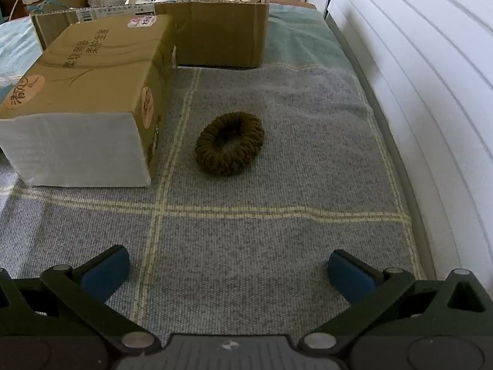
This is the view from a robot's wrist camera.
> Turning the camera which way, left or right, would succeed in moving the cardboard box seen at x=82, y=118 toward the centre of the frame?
left
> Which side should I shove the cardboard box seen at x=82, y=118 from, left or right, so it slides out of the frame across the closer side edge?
right
